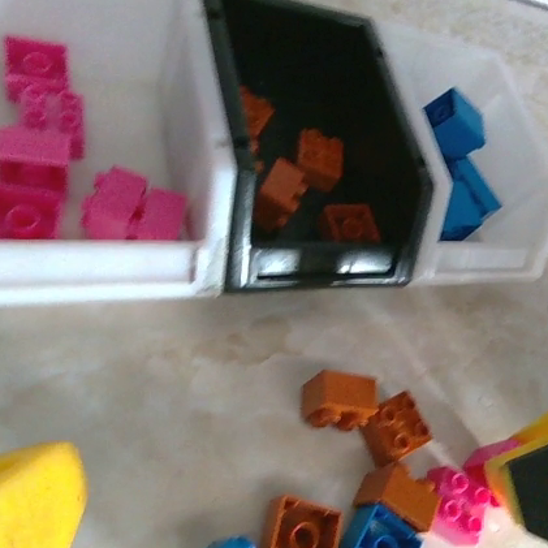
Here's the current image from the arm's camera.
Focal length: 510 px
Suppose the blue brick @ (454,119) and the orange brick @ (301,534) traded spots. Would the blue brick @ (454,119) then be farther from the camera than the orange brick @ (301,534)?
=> No
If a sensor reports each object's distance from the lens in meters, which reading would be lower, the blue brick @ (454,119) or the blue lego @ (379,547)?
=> The blue lego
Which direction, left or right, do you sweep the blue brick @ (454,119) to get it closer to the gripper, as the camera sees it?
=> Left
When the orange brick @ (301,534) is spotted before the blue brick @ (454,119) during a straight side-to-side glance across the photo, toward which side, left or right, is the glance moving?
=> Right
